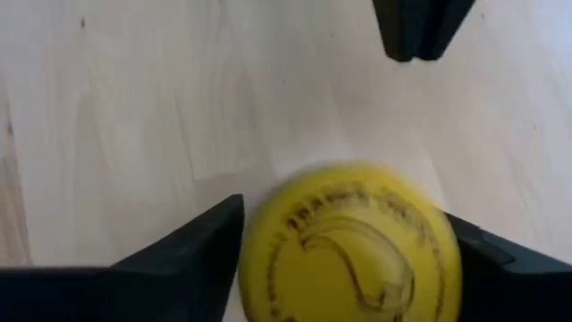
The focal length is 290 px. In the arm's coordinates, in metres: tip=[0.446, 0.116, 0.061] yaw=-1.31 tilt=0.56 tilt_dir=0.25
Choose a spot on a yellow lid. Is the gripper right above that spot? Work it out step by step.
Yellow lid: pixel (350, 258)
Spot straight below the gripper: (310, 210)
Offset right in the image ~ 0.002 m
Offset up in the image ~ -0.011 m
Image right, in the arm's axes = (cos(yaw), sin(yaw)) = (cos(-1.31), sin(-1.31)) = (0.258, -0.966)
Image up, in the arm's axes = (-sin(yaw), cos(yaw)) = (0.966, 0.258)
Move = offset right * image right + offset up * image up = 0.002 * (0.258, -0.966) + (-0.011) * (0.966, 0.258) = (-0.010, -0.005) m
Target = tip + move = (0.446, 0.116) + (-0.010, -0.005) = (0.436, 0.111) m
Distance to move = sqrt((-0.010)**2 + (-0.005)**2) = 0.011 m
Lined up (within 0.02 m)? 0.011 < 0.02, so yes
